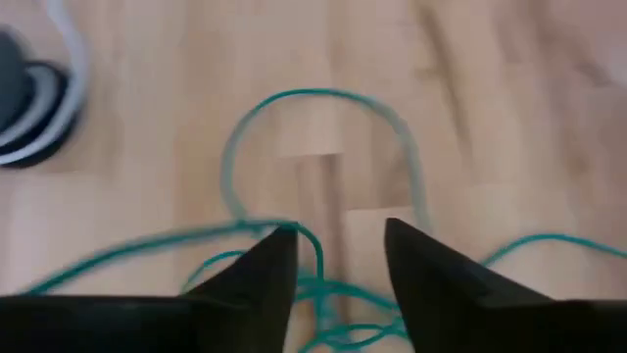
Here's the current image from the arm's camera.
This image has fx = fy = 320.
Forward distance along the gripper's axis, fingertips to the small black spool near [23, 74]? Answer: Something like 6.0 centimeters.
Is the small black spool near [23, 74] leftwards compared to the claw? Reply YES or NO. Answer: YES.
